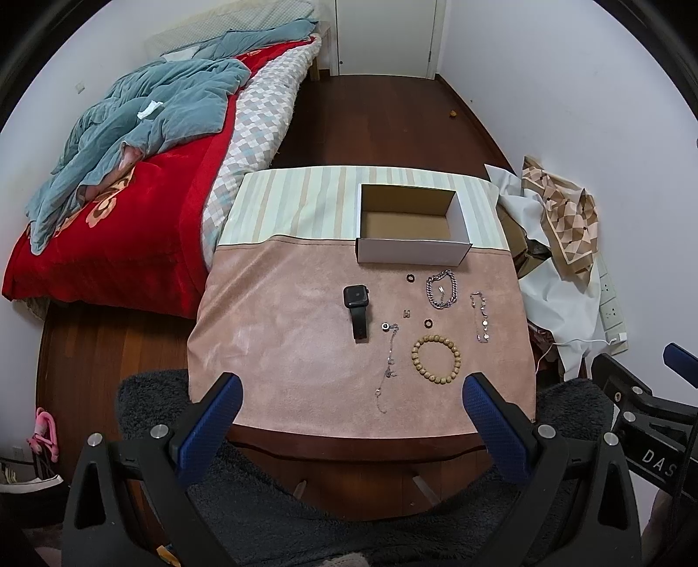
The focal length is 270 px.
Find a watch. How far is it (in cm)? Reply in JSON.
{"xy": [357, 308], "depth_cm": 37.0}
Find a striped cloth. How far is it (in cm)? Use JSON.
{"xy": [297, 210], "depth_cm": 50.2}
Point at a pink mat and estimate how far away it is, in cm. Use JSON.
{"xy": [284, 340], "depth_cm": 39.6}
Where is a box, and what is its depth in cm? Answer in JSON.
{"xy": [412, 252], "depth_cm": 41.5}
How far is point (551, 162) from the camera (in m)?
0.790
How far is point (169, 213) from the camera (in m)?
0.441
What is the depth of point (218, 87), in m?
0.578
